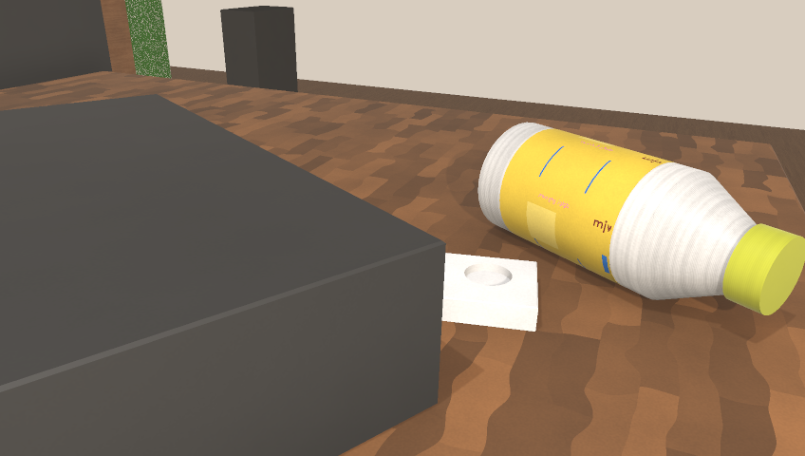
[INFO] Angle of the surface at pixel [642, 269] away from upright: 12°
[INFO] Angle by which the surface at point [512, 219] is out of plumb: 24°
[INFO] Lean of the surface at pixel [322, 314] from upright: 0°
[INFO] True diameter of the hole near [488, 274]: 19 mm
